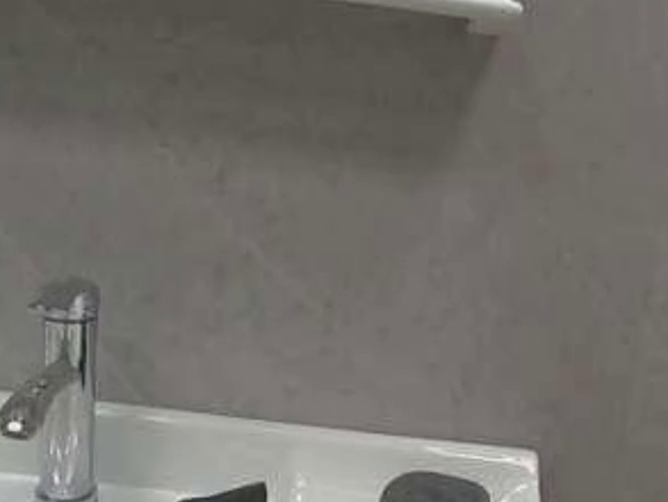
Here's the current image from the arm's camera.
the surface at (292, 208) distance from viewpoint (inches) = 30.9
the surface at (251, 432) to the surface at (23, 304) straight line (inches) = 9.0
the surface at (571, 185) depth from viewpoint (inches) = 30.1
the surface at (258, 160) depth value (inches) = 30.7
